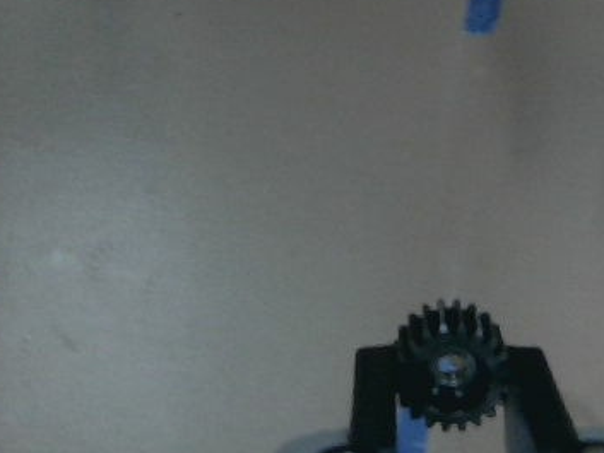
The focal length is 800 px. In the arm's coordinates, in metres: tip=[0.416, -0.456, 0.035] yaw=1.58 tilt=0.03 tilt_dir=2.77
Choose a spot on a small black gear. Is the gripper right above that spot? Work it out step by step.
Small black gear: pixel (452, 354)
Spot straight below the gripper: (448, 397)
Error right in the image ~ 0.000 m
Error up in the image ~ 0.012 m
Image right, in the arm's axes = (cos(yaw), sin(yaw)) = (cos(1.58), sin(1.58)) = (-0.009, 1.000)
Image up, in the arm's axes = (-sin(yaw), cos(yaw)) = (-1.000, -0.009)
Move = error right * image right + error up * image up = 0.000 * (-0.009, 1.000) + 0.012 * (-1.000, -0.009) = (-0.012, 0.000) m
Goal = tip + move = (0.416, -0.456) + (-0.012, 0.000) = (0.404, -0.456) m
Length of the move = sqrt((-0.012)**2 + 0.000**2) = 0.012 m
Lined up (within 0.02 m)? 0.012 < 0.02, so yes
